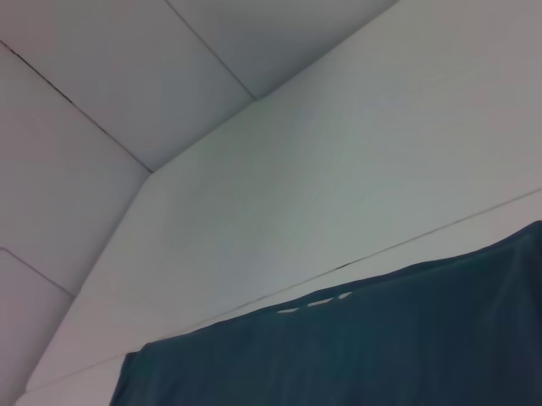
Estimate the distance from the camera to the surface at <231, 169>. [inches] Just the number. 35.3
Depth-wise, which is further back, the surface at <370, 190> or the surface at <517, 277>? surface at <370, 190>
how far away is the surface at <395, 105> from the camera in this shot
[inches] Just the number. 24.9
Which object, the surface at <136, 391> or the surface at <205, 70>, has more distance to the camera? surface at <205, 70>
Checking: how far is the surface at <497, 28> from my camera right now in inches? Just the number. 23.2
